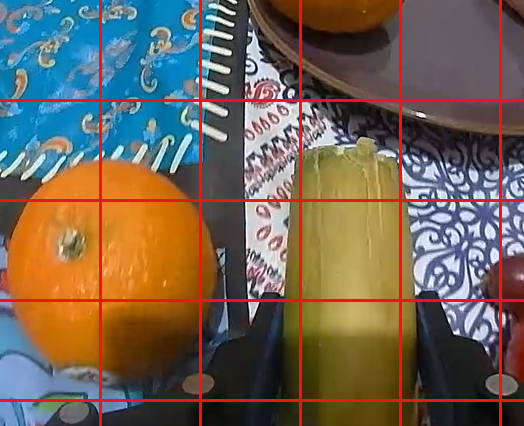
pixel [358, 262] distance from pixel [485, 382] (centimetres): 4.2
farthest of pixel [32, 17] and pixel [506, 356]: pixel [32, 17]
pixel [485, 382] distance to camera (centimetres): 7.0
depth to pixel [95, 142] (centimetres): 16.0
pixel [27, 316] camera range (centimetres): 9.7
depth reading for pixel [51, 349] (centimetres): 9.6
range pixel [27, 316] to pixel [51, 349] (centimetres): 1.1
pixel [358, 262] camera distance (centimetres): 10.0
